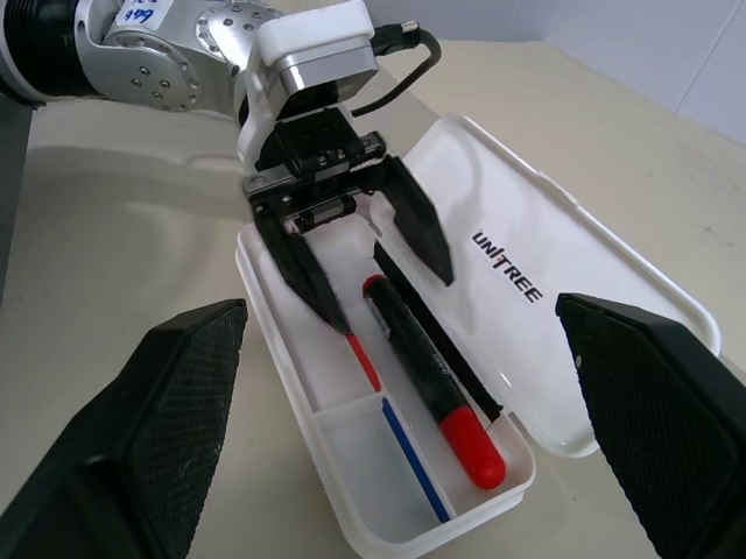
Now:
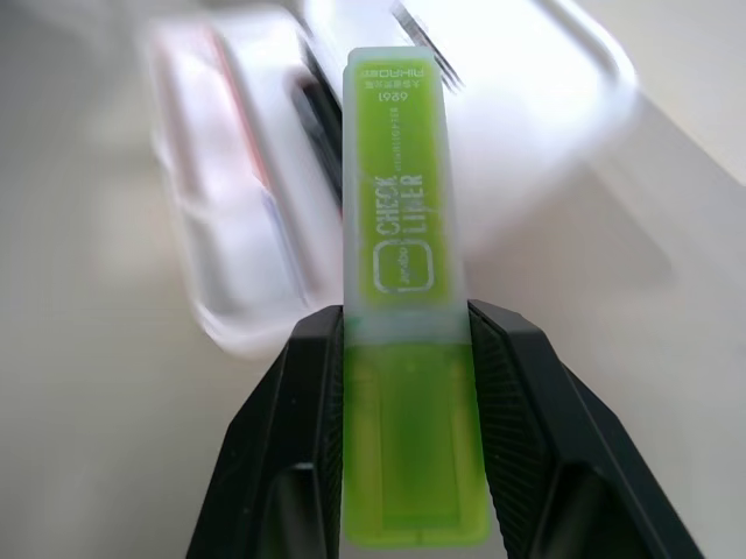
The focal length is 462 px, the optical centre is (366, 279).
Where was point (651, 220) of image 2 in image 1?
hidden
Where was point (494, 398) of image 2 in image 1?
on the gripper
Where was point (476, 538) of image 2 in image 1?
out of view
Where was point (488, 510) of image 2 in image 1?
on the gripper
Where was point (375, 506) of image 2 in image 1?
out of view
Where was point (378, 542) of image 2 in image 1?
out of view
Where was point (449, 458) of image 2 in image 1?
out of view
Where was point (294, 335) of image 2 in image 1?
on the gripper
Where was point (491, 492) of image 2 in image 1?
on the gripper
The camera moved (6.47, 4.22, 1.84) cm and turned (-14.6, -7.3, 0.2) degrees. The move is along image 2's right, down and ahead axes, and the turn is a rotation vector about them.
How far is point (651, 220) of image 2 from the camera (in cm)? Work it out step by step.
Match in image 1: hidden, so can't triangulate
Depth ~ 17.7 cm
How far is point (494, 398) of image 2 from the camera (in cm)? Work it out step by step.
Match in image 1: it moves with the camera, so can't triangulate
Depth ~ 7.3 cm
